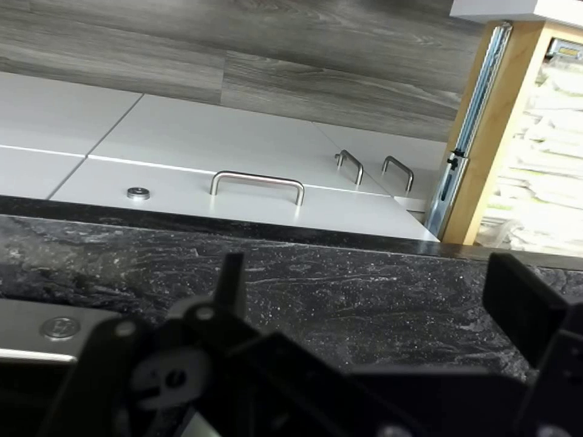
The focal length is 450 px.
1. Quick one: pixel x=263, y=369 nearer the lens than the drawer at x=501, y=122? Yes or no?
Yes
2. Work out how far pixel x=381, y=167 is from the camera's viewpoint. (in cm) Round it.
81 centimetres
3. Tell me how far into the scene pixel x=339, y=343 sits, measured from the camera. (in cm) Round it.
46 centimetres
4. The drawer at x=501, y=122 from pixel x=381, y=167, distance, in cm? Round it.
33 centimetres
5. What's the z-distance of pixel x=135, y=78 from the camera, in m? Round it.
1.15 metres
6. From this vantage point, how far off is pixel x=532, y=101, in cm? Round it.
54 centimetres
